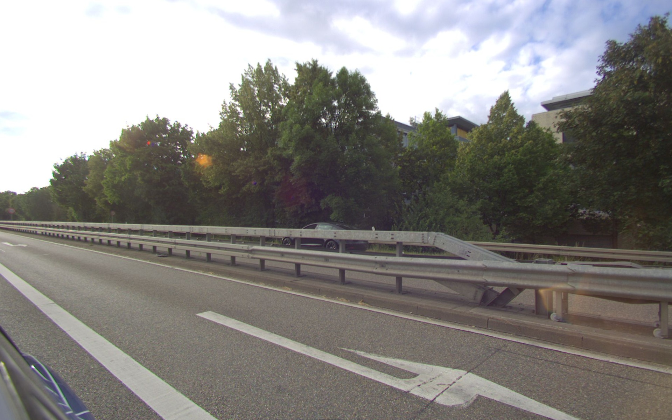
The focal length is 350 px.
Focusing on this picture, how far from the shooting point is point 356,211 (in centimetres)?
2248

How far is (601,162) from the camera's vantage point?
45.7 feet

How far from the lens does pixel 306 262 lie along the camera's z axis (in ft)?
23.5

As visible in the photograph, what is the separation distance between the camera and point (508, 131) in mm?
24960

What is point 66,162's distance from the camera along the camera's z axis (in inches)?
2433

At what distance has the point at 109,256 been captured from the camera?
1343 cm

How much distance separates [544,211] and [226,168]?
895 inches

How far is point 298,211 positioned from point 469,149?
505 inches

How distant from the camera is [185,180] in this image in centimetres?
3306

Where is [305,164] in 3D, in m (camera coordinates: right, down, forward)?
(-1.53, -2.53, 20.63)

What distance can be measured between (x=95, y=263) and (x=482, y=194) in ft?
75.5

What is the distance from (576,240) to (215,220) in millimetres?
33344

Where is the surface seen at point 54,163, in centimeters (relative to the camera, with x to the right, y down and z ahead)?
(-4805, -768, 6069)

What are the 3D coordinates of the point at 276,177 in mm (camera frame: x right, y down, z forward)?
(-3634, -1997, 23379)

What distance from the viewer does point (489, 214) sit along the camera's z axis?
22842 millimetres

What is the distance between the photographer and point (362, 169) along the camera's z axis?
20248 millimetres

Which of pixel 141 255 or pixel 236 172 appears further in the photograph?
pixel 236 172

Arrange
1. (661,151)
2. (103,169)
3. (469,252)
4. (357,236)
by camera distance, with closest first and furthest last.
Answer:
(469,252) < (357,236) < (661,151) < (103,169)

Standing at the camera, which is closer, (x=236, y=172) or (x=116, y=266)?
(x=116, y=266)

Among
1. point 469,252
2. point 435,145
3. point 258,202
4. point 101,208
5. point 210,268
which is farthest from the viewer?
point 101,208

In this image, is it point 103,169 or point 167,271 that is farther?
point 103,169

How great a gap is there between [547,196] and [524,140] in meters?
3.87

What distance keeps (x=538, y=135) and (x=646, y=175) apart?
10137 millimetres
